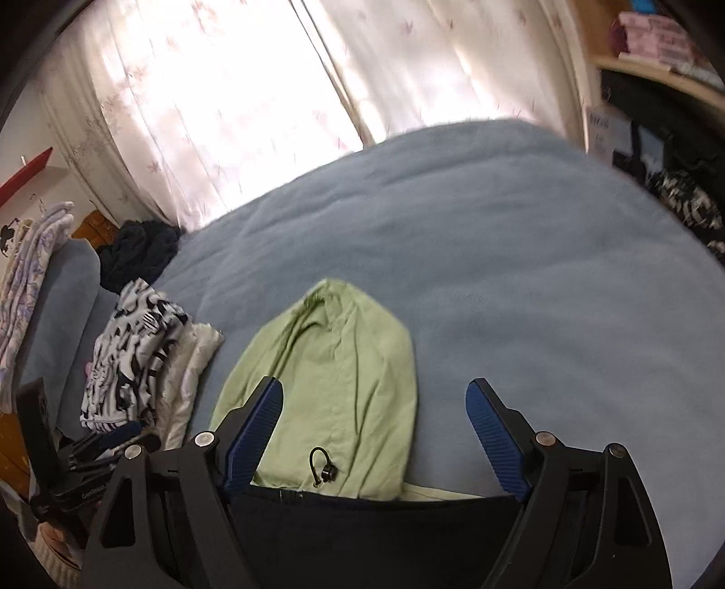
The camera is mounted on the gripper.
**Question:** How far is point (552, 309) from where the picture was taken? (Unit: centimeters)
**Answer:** 31 cm.

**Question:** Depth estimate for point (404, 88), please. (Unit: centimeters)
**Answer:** 85 cm.

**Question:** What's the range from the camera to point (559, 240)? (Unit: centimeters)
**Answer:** 36 cm.

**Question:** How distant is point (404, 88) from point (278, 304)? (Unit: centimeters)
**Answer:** 98 cm.

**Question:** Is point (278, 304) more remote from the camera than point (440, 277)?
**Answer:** Yes.

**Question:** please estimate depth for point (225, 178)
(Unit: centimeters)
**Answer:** 113 cm.

